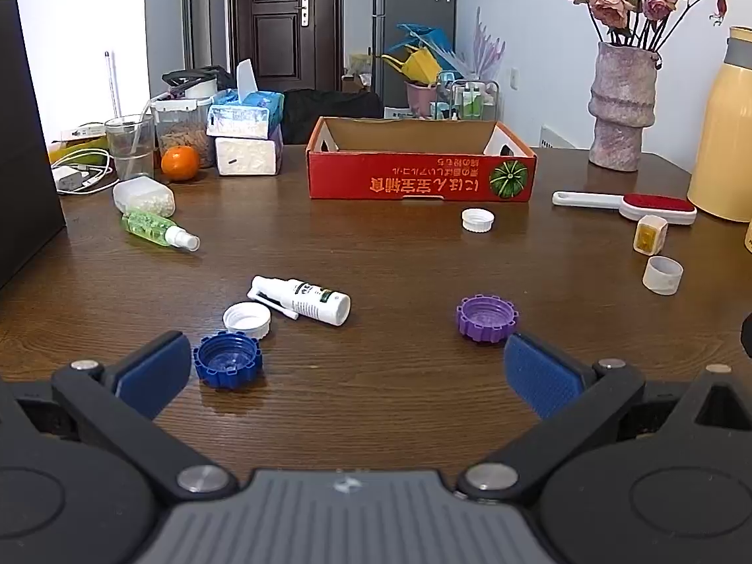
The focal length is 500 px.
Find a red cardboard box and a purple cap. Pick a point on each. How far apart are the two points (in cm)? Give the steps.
Red cardboard box: at (357, 158), depth ≈ 67.4 cm
Purple cap: at (485, 316), depth ≈ 42.1 cm
Offset across the image ≈ 19.9 cm
Depth offset = 67.4 − 42.1 = 25.3 cm
Straight-line distance = √(offset across the image² + depth offset²) = √(19.9² + 25.3²) = 32.2 cm
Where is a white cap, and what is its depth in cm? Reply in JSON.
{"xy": [177, 236], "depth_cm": 54.3}
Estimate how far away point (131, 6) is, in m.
2.597
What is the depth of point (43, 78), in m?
2.719
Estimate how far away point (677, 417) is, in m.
0.067
